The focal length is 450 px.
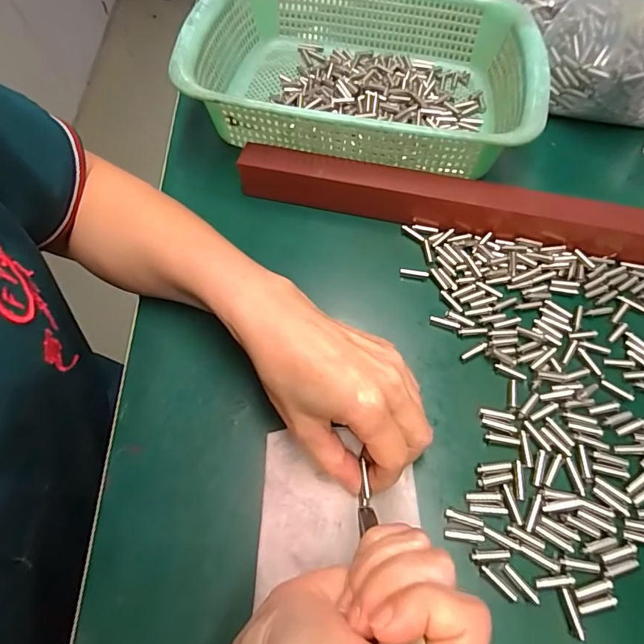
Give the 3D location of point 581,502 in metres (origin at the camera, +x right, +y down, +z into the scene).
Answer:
(0.150, 0.101, 0.265)

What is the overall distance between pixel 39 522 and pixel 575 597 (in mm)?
264

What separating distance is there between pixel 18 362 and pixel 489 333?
0.268 meters

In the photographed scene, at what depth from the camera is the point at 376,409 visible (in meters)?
0.227

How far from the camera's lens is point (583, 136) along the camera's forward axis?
1.356 feet

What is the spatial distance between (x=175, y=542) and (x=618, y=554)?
9.48 inches

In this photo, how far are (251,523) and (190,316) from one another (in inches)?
5.40

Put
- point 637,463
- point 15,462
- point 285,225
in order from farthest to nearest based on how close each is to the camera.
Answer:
point 285,225
point 637,463
point 15,462

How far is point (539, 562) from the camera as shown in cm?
25.5

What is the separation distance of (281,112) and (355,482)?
0.820 ft

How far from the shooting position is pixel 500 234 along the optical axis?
0.349m

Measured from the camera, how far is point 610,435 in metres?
0.281

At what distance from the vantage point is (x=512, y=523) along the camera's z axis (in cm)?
26.3

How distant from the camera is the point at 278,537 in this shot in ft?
0.879

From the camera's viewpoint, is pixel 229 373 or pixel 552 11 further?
pixel 552 11

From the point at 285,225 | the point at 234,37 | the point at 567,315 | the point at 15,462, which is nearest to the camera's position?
the point at 15,462

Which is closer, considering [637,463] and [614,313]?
[637,463]

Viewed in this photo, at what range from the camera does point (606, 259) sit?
0.335m

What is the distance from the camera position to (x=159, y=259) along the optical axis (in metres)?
0.283

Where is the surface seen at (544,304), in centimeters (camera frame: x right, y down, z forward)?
(16.4, -1.4, 32.2)

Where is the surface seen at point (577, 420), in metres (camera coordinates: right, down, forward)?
(0.162, 0.060, 0.286)

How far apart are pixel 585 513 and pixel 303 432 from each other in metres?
0.167

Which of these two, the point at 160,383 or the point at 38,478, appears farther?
the point at 160,383
